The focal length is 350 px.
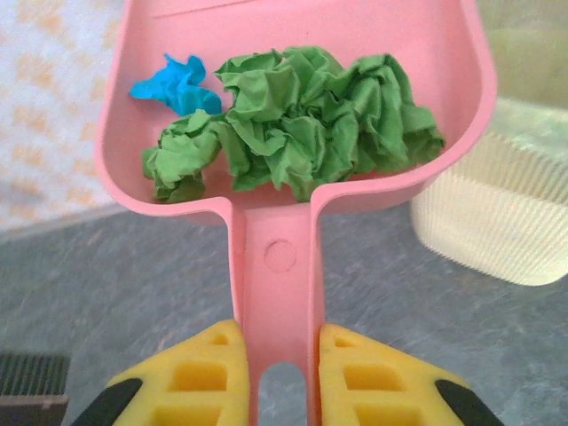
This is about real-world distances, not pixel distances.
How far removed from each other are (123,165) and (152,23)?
79mm

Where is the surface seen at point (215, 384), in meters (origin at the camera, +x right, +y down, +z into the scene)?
(-0.015, 0.036, 0.071)

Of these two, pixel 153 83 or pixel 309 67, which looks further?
pixel 153 83

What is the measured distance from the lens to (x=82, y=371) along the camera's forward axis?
1.751ft

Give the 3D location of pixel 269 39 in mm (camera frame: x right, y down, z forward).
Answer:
(-8, -77, 156)

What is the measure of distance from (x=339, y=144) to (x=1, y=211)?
0.870 meters

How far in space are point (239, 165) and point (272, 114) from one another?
2.1 centimetres

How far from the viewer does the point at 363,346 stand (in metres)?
0.076

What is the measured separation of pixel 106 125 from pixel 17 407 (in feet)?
1.388

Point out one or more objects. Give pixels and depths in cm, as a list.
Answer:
- pink dustpan (302, 25): 15.4 cm

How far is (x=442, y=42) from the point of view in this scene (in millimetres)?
133

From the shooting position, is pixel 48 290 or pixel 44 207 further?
pixel 44 207

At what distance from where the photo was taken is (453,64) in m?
0.124

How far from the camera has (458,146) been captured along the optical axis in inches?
3.77

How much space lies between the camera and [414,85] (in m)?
0.139

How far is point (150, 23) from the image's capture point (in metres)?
0.164

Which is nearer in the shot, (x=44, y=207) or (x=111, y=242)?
(x=111, y=242)

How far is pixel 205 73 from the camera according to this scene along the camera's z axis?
0.154 meters
